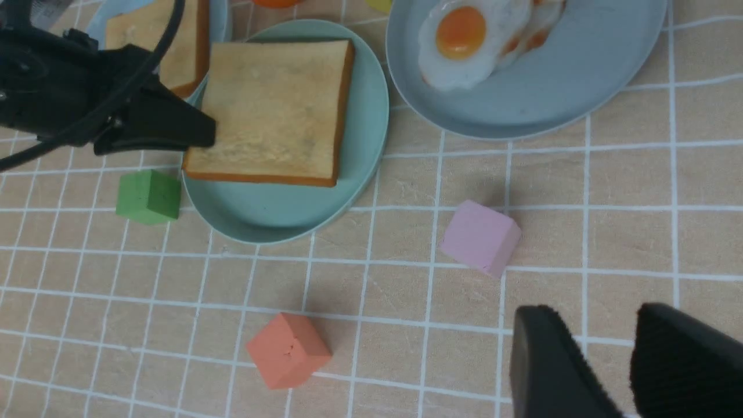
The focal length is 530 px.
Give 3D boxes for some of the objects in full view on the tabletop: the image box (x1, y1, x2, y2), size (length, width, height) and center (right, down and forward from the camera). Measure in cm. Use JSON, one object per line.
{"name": "pink block", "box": [439, 200, 521, 278], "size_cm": [3.8, 3.6, 3.4], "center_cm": [7.0, 2.1, 32.7]}
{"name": "orange object", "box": [246, 313, 331, 389], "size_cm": [4.0, 4.0, 3.4], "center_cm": [-5.2, 9.7, 35.9]}

